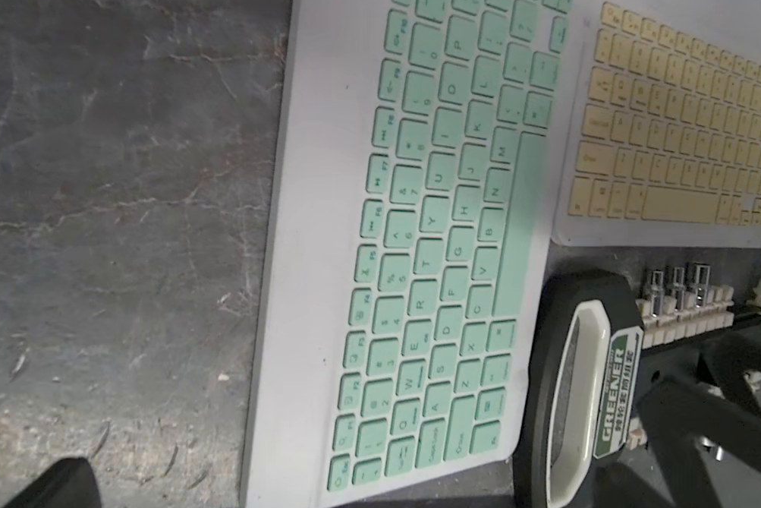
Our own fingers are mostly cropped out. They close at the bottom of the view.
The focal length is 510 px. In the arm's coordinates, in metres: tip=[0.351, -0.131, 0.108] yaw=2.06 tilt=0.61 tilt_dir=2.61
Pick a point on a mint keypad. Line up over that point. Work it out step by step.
Mint keypad: at (431, 171)
Going straight down, the gripper lands at: (196, 316)
Offset right in the image ≈ 0.101 m
Offset up in the image ≈ 0.043 m
Image right, in the arm's axes = (cos(yaw), sin(yaw)) = (cos(2.06), sin(2.06)) = (-0.470, 0.883)
Image up, in the arm's axes = (-sin(yaw), cos(yaw)) = (-0.883, -0.470)
Move = offset right · image right + offset up · image up = 0.101 · (-0.470, 0.883) + 0.043 · (-0.883, -0.470) = (-0.085, 0.069) m
New position = tip + move = (0.351, -0.131) + (-0.085, 0.069) = (0.266, -0.062) m
Length of the move = √((-0.085)² + 0.069²) = 0.109 m
Lined up to begin with (within 0.02 m)? 0.109 ≥ 0.02, so no
